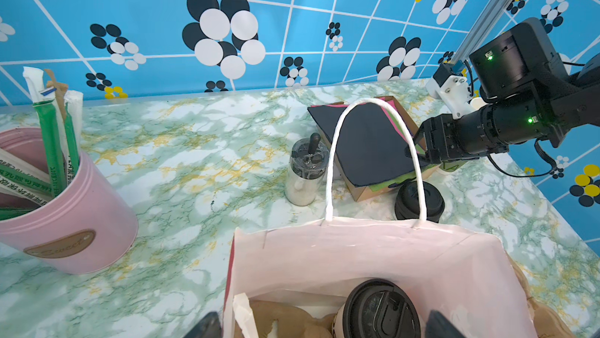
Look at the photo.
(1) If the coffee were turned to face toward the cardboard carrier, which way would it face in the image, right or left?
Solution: left
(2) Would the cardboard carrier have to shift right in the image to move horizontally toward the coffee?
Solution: yes
